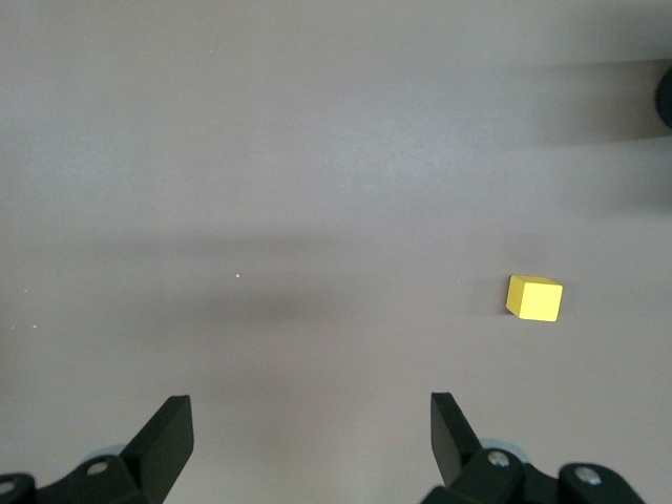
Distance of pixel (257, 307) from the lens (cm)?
Approximately 58.8 cm.
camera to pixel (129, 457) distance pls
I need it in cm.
Approximately 11.2 cm.
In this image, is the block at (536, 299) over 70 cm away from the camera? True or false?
False.
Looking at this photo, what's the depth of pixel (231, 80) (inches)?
Approximately 21.2 in.
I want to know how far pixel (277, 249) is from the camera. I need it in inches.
Approximately 22.6 in.
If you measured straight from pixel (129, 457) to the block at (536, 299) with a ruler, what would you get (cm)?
Approximately 51.9 cm.
